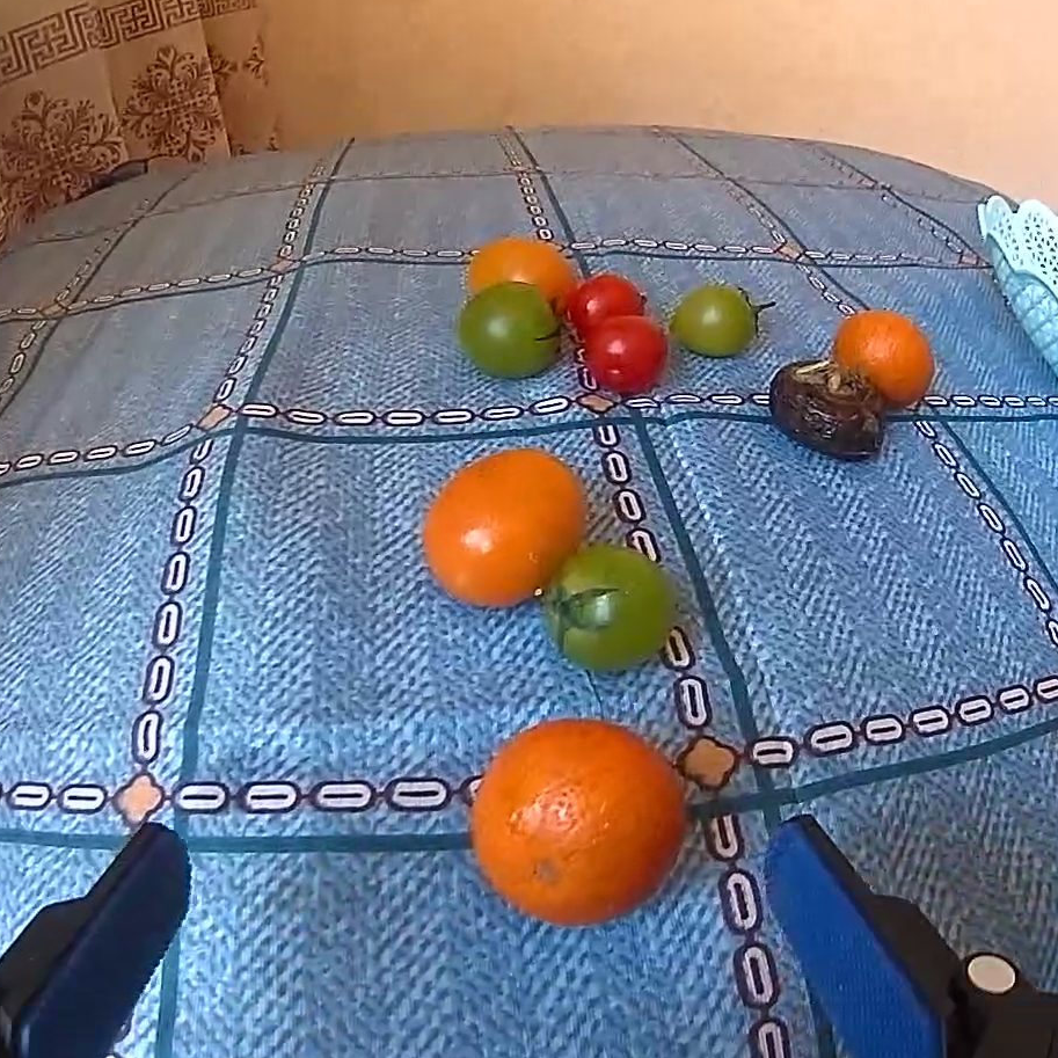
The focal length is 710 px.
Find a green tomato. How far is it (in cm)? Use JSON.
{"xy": [610, 606], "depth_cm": 14.9}
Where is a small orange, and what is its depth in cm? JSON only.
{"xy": [577, 816], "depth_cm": 11.1}
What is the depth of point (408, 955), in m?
0.13
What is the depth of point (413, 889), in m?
0.14
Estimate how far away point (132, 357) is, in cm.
25.9
